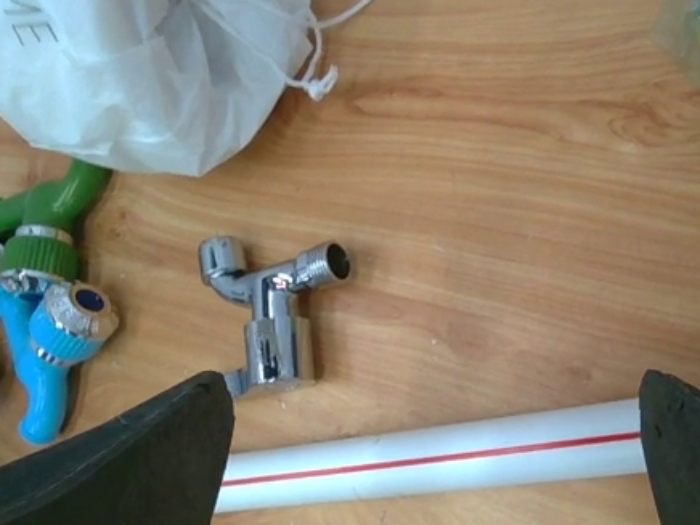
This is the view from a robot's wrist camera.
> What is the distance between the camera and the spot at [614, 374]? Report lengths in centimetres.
Somewhere near 24.4 cm.
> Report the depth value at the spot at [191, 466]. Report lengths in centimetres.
About 12.8 cm.
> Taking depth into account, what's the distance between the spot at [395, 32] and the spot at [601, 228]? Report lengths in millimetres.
Just about 140 mm.
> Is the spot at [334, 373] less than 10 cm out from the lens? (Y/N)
N
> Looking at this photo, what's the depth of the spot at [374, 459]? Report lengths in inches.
Looks like 10.4 in.
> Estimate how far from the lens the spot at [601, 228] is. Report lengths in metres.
About 0.257 m.
